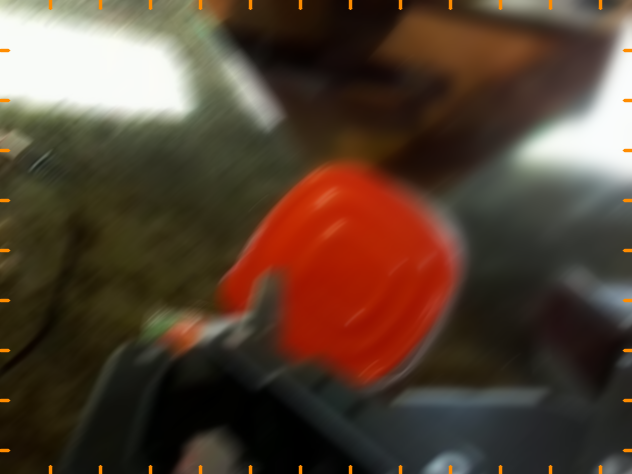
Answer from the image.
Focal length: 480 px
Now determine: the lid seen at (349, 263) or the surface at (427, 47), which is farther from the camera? The surface at (427, 47)
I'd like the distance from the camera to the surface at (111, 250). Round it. 46 cm
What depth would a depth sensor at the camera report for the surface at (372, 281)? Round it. 39 cm
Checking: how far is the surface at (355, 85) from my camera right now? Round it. 130 cm
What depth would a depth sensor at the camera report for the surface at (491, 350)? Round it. 50 cm
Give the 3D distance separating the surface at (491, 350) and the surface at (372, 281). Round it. 19 cm
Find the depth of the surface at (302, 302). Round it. 38 cm
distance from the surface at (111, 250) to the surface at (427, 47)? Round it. 114 cm
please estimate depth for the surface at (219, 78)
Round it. 44 cm
